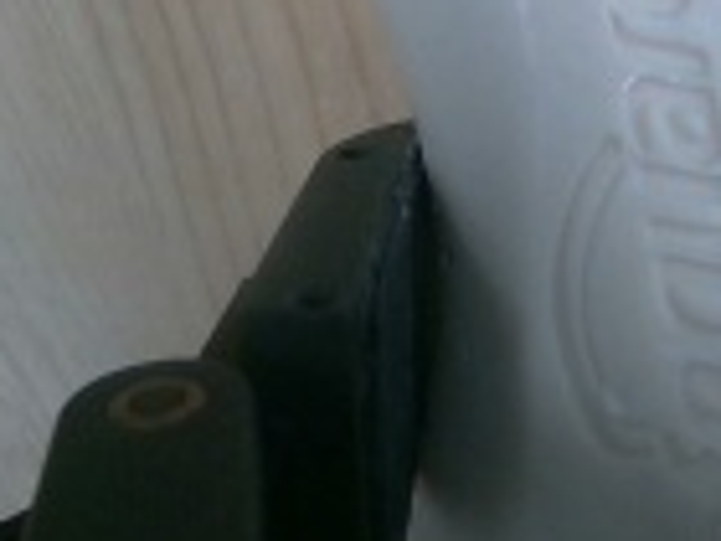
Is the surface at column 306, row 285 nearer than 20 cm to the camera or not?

Yes

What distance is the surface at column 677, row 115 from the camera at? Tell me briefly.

That's 8.0 cm.

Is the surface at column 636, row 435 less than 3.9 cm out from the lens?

No

